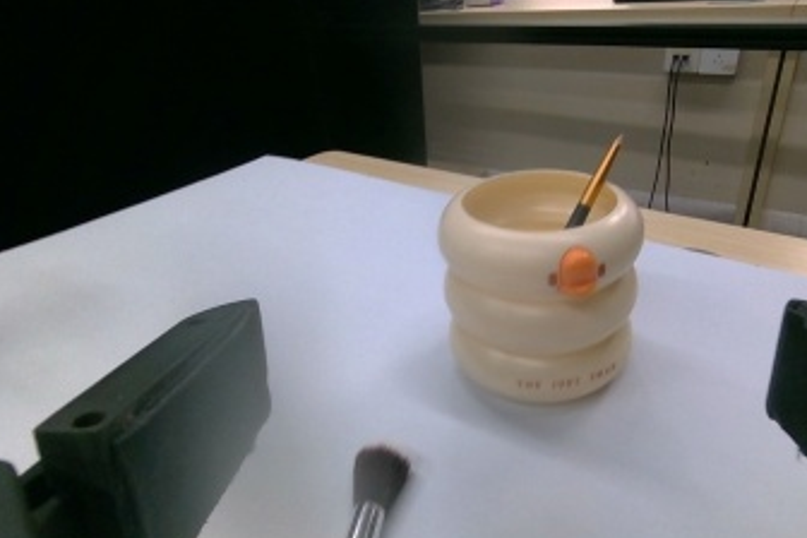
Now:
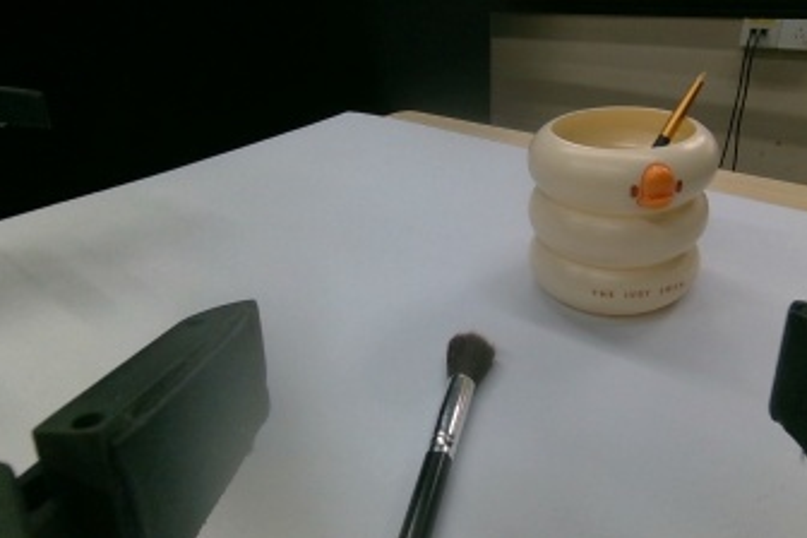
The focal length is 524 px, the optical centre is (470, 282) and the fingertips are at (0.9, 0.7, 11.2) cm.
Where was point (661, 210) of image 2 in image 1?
[584, 295]
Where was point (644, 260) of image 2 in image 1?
[571, 345]
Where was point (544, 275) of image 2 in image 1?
[466, 360]
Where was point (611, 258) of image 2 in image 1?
[535, 346]
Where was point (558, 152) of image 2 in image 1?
[470, 233]
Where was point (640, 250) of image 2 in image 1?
[565, 337]
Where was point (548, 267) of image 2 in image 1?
[470, 354]
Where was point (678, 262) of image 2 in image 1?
[608, 344]
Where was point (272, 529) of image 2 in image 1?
out of view
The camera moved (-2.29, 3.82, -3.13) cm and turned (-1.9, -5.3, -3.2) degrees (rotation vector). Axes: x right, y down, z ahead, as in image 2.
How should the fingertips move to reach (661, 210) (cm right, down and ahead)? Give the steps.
Same point in image 1: (584, 295)
Lens distortion: small
Without the rotation = (584, 295) rotated by (1.9, 5.3, 3.2) degrees = (635, 286)
Shift in y = 286 - 210 = 76 px
Pixels from centre = 286 - 282 = 4 px
Depth = (focal length · move down - pixels from centre · move ahead) / shift = (524 · 3.82 - 4 · (-3.13)) / 76 = (2001.68 - (-12.52)) / 76 = 2014.2 / 76 = 26.5 cm
Right of the camera = (x - centre x) · depth / focal length = (661 - 470) · 26.5 / 524 = 9.7 cm
Down from the camera = (y - centre y) · depth / focal length = (210 - 282) · 26.5 / 524 = -3.6 cm
From the fingertips = (right, down, depth) - fingertips = (9.7, -3.6, 26.5) - (0.9, 0.7, 11.2) = (8.8, -4.3, 15.3) cm
Between the fingers? no
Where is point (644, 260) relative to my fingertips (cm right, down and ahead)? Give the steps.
Same point in image 1: (571, 345)
Lens distortion: small
Without the rotation = (571, 345) rotated by (1.9, 5.3, 3.2) degrees = (619, 336)
Shift in y = 336 - 260 = 76 px
Pixels from centre = 336 - 282 = 54 px
Depth = (focal length · move down - pixels from centre · move ahead) / shift = (524 · 3.82 - 54 · (-3.13)) / 76 = (2001.68 - (-169.02)) / 76 = 2170.7 / 76 = 28.6 cm
Right of the camera = (x - centre x) · depth / focal length = (644 - 470) · 28.6 / 524 = 9.5 cm
Down from the camera = (y - centre y) · depth / focal length = (260 - 282) · 28.6 / 524 = -1.2 cm
From the fingertips = (right, down, depth) - fingertips = (9.5, -1.2, 28.6) - (0.9, 0.7, 11.2) = (8.6, -1.9, 17.4) cm
Between the fingers? no
